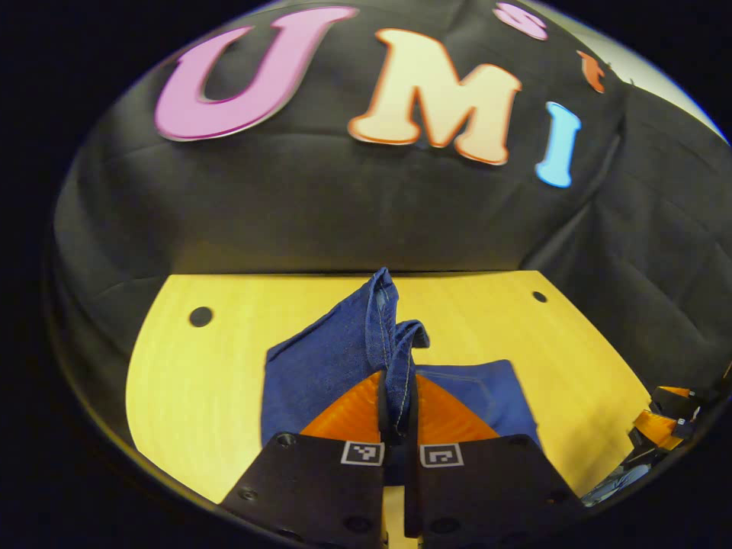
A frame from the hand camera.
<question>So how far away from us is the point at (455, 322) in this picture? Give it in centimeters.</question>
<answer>The point at (455, 322) sits about 45.4 cm away.</answer>
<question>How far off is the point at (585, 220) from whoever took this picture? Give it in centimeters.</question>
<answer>51.3 cm or so.</answer>
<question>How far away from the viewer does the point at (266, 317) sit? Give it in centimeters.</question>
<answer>About 41.9 cm.</answer>
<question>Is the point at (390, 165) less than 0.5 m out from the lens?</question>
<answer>Yep</answer>
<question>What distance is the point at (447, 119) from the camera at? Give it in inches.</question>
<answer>Maybe 12.5 in.</answer>
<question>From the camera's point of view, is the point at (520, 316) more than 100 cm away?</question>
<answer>Nope</answer>
